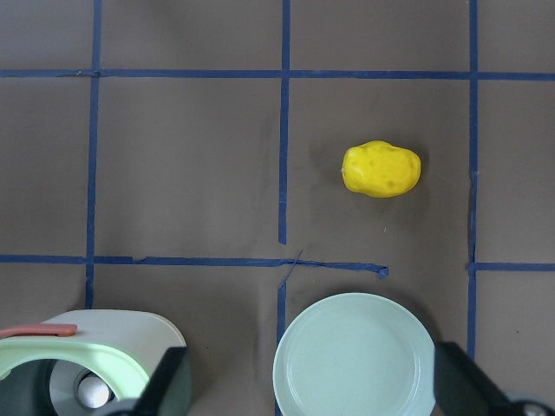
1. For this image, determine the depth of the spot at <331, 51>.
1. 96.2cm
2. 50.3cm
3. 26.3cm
2. 50.3cm
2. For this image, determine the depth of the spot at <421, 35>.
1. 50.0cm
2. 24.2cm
1. 50.0cm
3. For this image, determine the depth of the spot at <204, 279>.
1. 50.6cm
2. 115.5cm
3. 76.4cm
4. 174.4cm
1. 50.6cm
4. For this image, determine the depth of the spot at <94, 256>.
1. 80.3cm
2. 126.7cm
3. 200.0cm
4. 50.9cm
4. 50.9cm
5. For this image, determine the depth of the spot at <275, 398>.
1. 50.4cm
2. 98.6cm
1. 50.4cm
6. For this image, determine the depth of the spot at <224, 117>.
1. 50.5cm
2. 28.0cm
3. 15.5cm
1. 50.5cm
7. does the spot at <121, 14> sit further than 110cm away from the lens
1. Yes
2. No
2. No
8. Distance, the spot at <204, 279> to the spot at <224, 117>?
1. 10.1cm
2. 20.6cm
2. 20.6cm
